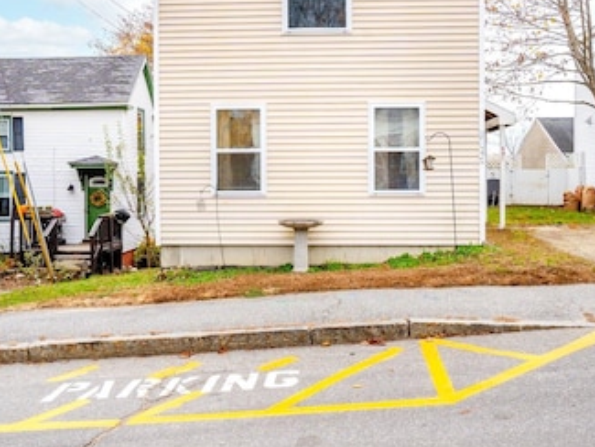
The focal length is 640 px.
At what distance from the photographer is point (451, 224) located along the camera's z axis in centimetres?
1178

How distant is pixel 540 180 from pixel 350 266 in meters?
18.7

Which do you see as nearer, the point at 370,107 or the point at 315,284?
the point at 315,284

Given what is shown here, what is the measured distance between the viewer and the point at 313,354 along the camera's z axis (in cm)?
651

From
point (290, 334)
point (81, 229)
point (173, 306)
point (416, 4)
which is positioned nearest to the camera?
point (290, 334)

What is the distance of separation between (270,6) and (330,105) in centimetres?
219

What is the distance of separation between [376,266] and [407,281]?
96.1 inches

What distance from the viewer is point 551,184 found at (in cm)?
2736

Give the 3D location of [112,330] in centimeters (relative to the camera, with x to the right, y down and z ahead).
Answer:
(-206, 119, 734)

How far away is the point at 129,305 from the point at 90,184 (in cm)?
1397

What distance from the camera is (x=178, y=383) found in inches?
230

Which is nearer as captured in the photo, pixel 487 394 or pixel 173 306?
pixel 487 394

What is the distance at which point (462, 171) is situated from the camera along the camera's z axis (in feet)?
38.4

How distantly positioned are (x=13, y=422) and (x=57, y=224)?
16.7 meters

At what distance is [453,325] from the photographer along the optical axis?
682 centimetres

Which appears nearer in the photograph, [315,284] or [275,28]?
[315,284]

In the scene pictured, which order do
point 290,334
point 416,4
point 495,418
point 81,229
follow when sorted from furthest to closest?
1. point 81,229
2. point 416,4
3. point 290,334
4. point 495,418

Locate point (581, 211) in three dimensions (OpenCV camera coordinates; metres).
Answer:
(10.32, -0.44, 23.02)

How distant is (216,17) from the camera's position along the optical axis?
12.0 metres

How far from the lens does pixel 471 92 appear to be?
11651 millimetres

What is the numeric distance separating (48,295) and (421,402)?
716cm

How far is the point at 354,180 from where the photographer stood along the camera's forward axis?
39.0ft

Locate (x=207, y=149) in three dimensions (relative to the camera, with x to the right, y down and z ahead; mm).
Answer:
(-1682, -1407, 12100)
